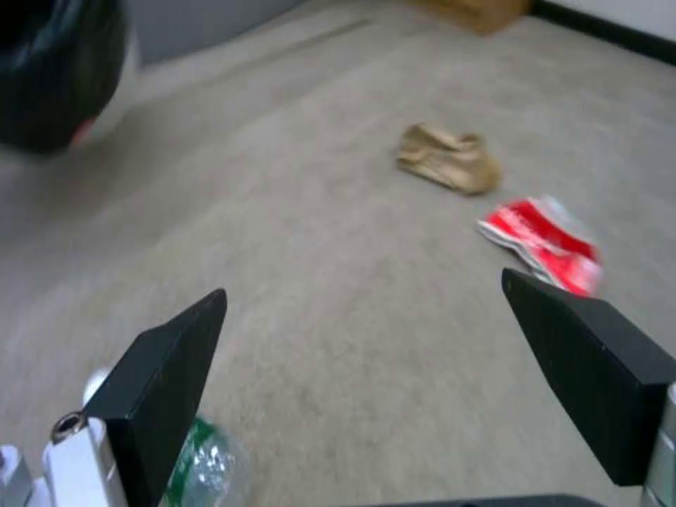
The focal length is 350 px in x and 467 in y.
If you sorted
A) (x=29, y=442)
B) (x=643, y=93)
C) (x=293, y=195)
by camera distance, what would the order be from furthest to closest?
1. (x=643, y=93)
2. (x=293, y=195)
3. (x=29, y=442)

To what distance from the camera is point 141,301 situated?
421mm

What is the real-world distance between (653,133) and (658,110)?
11.1 cm

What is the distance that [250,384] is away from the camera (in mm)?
373

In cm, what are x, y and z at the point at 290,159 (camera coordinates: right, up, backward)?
(-8.1, 11.8, -60.6)

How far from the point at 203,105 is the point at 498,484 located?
671 mm

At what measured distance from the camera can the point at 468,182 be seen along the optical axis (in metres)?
0.59

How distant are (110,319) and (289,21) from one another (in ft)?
2.60

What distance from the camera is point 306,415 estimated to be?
359 mm

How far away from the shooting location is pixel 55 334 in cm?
38.8

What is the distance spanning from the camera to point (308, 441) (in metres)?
0.34

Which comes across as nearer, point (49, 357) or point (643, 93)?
point (49, 357)

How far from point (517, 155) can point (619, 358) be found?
67.6 centimetres

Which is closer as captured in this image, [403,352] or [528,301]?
[528,301]

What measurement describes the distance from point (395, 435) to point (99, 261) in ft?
1.32

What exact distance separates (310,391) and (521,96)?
2.456ft

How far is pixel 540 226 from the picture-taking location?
0.51m

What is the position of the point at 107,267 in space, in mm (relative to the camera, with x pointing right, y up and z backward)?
(-296, -18, -445)

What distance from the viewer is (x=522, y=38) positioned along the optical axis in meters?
1.03

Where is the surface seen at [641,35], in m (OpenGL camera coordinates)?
(0.933, 0.492, -1.056)

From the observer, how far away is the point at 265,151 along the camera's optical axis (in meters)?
0.61

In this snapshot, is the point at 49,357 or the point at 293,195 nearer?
the point at 49,357

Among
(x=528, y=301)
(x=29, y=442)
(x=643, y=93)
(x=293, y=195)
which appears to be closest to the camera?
(x=528, y=301)
